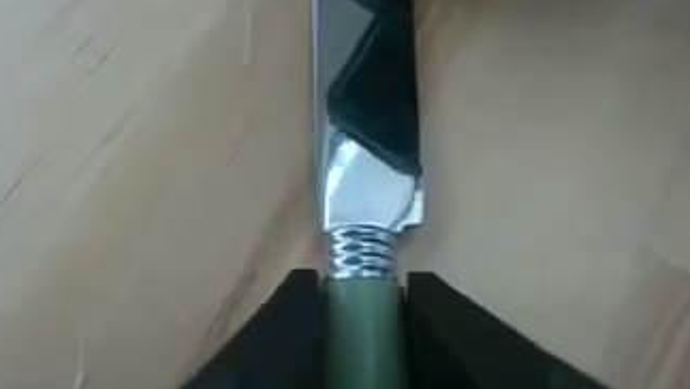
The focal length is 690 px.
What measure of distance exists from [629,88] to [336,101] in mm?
44

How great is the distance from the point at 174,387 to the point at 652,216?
0.228 ft

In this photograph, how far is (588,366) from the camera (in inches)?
3.57

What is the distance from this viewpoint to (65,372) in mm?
91

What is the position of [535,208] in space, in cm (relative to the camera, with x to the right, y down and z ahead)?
(2.6, 0.2, 9.8)

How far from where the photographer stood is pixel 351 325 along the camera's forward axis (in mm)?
88

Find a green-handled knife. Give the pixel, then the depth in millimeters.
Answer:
(364, 219), 94 millimeters

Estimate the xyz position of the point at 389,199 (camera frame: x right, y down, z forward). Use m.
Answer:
(0.006, 0.001, 0.095)

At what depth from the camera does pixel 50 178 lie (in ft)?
0.331

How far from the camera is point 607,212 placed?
0.098m

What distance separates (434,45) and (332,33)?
0.016 m

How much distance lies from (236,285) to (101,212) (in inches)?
0.90

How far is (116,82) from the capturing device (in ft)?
0.351

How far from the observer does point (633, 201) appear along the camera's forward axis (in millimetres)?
99

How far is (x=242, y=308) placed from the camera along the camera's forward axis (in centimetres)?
9.6
